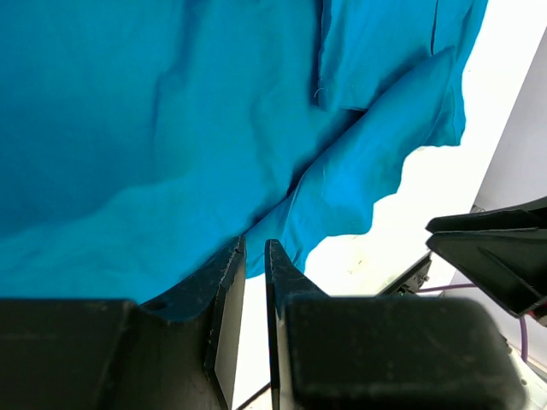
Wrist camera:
Question: Is the cloth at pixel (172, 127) within a radius of 9.9 cm around the gripper fingertips? Yes or no?
Answer: yes

